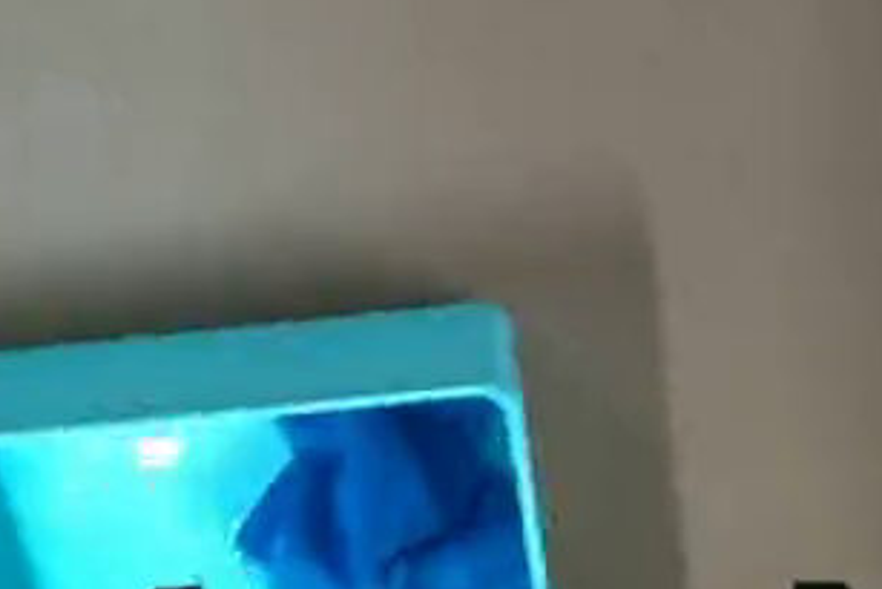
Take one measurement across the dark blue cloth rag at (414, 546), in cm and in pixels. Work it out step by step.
Actual size: about 12.5 cm
Endpoints: (253, 562), (522, 536)
Size in pixels = sqrt((522 - 253)^2 + (562 - 536)^2) = 270 px
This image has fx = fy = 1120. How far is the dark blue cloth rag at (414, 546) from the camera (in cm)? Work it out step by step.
Depth = focal length * actual size / size in pixels = 1120 * 12.5 / 270 = 51.9 cm
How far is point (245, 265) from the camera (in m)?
0.52
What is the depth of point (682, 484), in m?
0.56
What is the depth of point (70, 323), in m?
0.53
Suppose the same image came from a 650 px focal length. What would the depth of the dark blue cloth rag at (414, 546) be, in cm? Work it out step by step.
Depth = focal length * actual size / size in pixels = 650 * 12.5 / 270 = 30.1 cm
